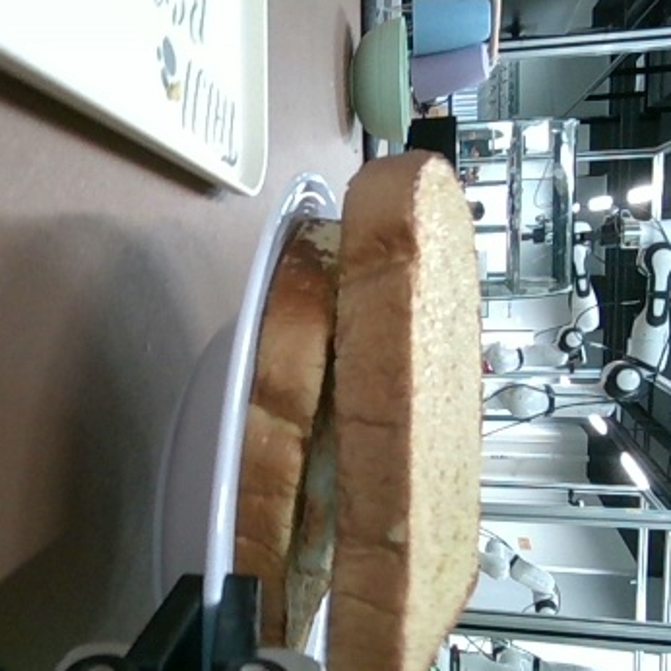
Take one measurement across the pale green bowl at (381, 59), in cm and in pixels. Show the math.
Actual span ≈ 11.8 cm
Edge pixels: (381, 24), (381, 138)
Span in the image = 138 - 24 = 114 px
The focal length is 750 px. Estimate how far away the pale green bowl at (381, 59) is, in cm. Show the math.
Depth = focal length · actual span / span in the image = 750 · 11.8 / 114 = 77.6 cm
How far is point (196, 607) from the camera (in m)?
0.15
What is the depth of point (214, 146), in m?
0.33
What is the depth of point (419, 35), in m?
1.07
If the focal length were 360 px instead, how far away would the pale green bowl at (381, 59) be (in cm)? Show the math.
Depth = focal length · actual span / span in the image = 360 · 11.8 / 114 = 37.3 cm
